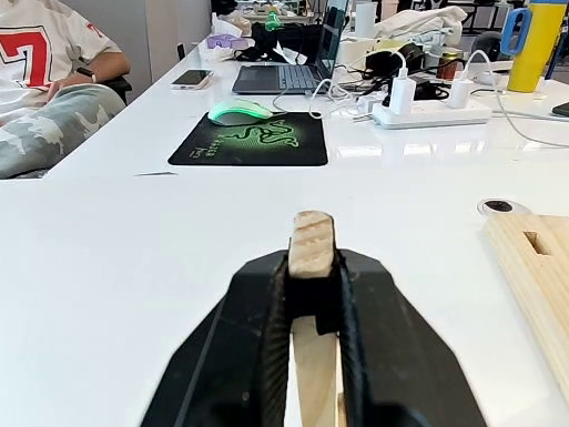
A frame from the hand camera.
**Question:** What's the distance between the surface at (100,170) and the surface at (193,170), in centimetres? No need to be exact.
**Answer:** Approximately 13 centimetres

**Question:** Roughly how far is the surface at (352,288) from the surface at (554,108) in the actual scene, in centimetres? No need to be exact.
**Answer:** Approximately 86 centimetres

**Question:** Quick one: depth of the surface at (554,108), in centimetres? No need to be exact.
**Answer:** Approximately 69 centimetres

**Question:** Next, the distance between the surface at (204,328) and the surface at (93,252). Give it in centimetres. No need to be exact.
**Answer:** Approximately 32 centimetres

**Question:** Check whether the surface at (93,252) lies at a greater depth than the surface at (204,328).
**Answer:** Yes

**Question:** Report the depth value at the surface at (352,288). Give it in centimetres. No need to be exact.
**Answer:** Approximately 7 centimetres

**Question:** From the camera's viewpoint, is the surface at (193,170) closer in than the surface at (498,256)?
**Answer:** No

